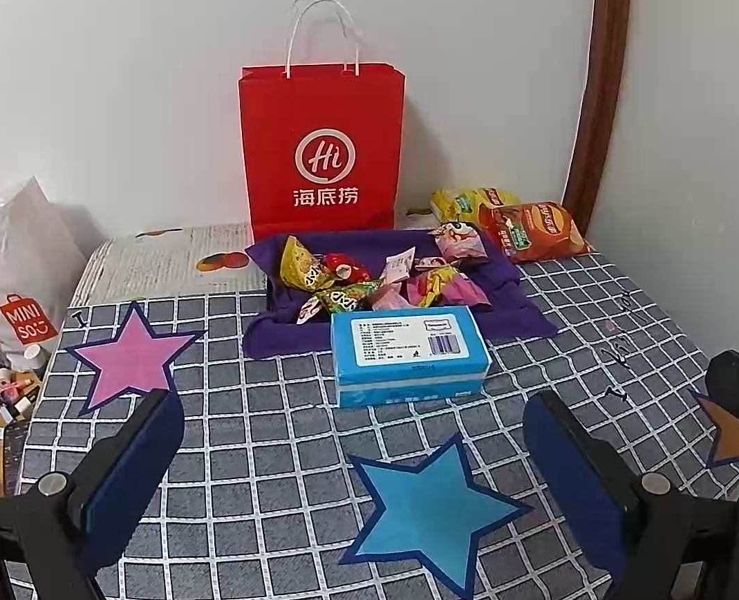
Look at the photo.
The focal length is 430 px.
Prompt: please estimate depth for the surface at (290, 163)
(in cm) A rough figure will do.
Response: 56

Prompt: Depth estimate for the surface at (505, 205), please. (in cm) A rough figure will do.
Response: 73

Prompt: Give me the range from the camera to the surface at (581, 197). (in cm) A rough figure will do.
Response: 85

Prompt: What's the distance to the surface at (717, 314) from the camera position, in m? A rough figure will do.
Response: 0.57

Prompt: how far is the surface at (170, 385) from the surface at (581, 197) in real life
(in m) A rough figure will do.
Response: 0.88

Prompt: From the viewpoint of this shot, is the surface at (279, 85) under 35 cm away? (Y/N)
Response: N

